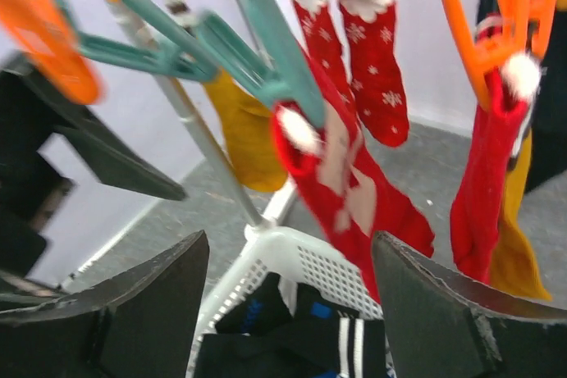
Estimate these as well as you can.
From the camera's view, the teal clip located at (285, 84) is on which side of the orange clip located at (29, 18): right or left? right
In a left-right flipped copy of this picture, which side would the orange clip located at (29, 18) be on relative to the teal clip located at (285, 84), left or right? right
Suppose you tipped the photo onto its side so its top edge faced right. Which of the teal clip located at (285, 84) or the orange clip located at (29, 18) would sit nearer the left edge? the teal clip
